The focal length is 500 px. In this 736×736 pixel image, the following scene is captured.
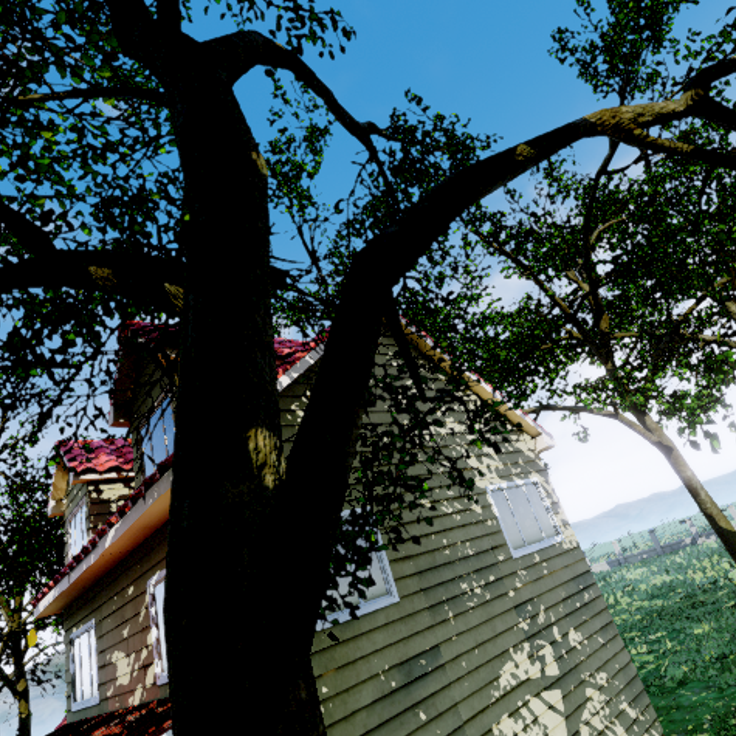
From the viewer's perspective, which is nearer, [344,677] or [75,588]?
[344,677]

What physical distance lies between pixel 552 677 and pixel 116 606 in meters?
7.45

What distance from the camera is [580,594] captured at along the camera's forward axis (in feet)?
32.4

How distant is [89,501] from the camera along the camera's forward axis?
413 inches

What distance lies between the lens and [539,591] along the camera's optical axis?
9151mm

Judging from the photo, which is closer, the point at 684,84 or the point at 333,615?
the point at 333,615

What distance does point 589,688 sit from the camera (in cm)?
865

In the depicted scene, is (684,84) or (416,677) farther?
(684,84)

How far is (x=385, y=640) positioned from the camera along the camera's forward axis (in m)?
6.73

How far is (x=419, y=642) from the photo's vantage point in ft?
23.1

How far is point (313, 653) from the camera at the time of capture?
6090 mm

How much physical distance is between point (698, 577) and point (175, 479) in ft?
99.0

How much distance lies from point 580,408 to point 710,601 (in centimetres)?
913

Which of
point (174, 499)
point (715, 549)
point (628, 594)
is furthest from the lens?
point (715, 549)

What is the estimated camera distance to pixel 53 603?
10.4 meters

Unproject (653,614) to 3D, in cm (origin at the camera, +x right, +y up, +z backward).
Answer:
(1238, -1065, -2103)

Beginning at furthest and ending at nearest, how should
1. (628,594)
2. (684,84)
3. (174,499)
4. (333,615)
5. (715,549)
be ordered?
(715,549) → (628,594) → (684,84) → (333,615) → (174,499)

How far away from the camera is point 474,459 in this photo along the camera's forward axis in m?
9.98

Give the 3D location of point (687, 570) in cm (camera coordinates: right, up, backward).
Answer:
(1770, -1121, -2677)

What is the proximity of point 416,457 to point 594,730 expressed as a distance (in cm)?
729

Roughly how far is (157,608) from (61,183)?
21.4 feet

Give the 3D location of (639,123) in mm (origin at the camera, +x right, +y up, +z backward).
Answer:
(1854, 1665, -3280)

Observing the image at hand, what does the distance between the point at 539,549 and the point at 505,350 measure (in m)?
16.3
